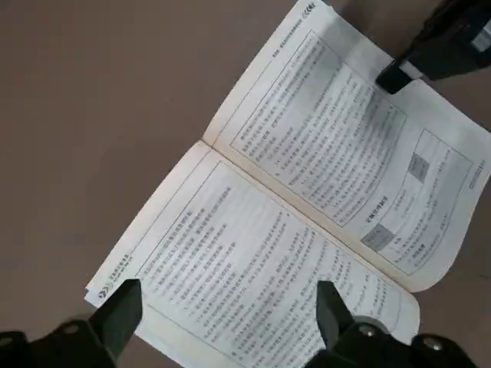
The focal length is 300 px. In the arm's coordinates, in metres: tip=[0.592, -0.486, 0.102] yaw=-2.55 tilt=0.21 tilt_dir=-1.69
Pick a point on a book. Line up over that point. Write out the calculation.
Book: pixel (319, 175)
Spot straight below the gripper: (225, 259)
Gap right in the image ~ 0.076 m
Gap up in the image ~ 0.063 m
Image right, in the arm's axes = (cos(yaw), sin(yaw)) = (cos(-2.55), sin(-2.55)) = (-0.830, -0.558)
Image up, in the arm's axes = (-sin(yaw), cos(yaw)) = (0.558, -0.830)
Move = gap right * image right + gap up * image up = 0.076 * (-0.830, -0.558) + 0.063 * (0.558, -0.830) = (-0.028, -0.095) m
Goal = tip + move = (0.592, -0.486) + (-0.028, -0.095) = (0.564, -0.581) m
Distance to move = sqrt((-0.028)**2 + (-0.095)**2) = 0.099 m
Lined up to begin with (within 0.02 m)? 0.099 >= 0.02, so no
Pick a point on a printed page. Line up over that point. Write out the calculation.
Printed page: pixel (387, 170)
Spot straight below the gripper: (225, 259)
Gap right in the image ~ 0.138 m
Gap up in the image ~ 0.069 m
Image right, in the arm's axes = (cos(yaw), sin(yaw)) = (cos(-2.55), sin(-2.55)) = (-0.830, -0.558)
Image up, in the arm's axes = (-sin(yaw), cos(yaw)) = (0.558, -0.830)
Move = gap right * image right + gap up * image up = 0.138 * (-0.830, -0.558) + 0.069 * (0.558, -0.830) = (-0.076, -0.134) m
Goal = tip + move = (0.592, -0.486) + (-0.076, -0.134) = (0.516, -0.620) m
Distance to move = sqrt((-0.076)**2 + (-0.134)**2) = 0.154 m
Lined up to begin with (within 0.02 m)? 0.154 >= 0.02, so no
